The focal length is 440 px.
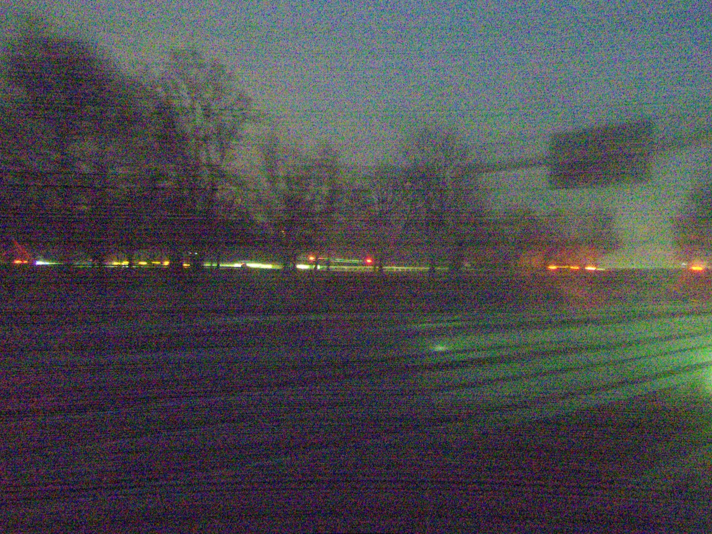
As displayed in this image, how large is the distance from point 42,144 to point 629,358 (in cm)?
1864

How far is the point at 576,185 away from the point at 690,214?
48.6m

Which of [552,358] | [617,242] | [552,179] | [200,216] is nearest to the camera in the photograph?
[552,358]

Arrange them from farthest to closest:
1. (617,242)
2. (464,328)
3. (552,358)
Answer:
1. (617,242)
2. (552,358)
3. (464,328)

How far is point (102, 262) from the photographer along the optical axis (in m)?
26.5

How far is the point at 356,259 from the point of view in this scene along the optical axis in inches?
90.4

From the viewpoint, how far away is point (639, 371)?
3.84 meters

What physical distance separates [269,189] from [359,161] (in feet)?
75.2

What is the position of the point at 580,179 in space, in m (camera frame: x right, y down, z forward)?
(9.95, -3.75, 19.39)

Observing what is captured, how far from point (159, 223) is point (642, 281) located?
131ft

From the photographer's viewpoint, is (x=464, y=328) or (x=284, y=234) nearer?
(x=464, y=328)

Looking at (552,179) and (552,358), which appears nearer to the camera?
(552,358)

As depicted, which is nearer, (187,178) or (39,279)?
(187,178)

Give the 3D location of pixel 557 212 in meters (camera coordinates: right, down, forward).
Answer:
(34.90, -9.15, 75.87)

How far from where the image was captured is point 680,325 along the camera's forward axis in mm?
4156

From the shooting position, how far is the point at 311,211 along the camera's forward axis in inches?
925

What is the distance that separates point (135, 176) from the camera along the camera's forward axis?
1880 cm

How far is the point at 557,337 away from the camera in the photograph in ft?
10.2

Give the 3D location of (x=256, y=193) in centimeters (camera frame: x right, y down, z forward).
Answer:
(-616, -436, 2721)

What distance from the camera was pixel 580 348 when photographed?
10.8ft

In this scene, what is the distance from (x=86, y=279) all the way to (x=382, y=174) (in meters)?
44.3

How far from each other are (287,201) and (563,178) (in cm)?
1551

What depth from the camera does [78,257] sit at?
65.3ft
